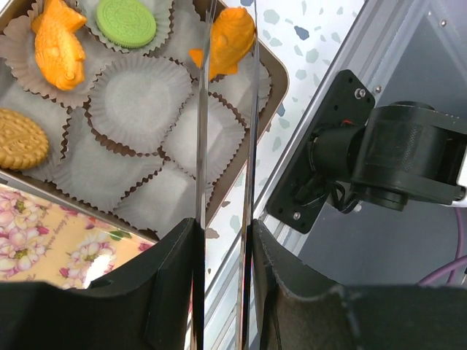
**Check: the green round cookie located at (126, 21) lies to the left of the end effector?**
Yes

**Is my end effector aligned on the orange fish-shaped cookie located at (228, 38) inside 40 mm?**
No

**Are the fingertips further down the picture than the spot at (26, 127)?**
Yes

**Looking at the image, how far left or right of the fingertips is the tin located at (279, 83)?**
47 mm to the right

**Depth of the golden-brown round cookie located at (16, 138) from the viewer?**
190 mm

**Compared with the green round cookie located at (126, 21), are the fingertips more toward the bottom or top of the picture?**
Bottom

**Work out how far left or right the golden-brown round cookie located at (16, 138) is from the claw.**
141 mm to the left

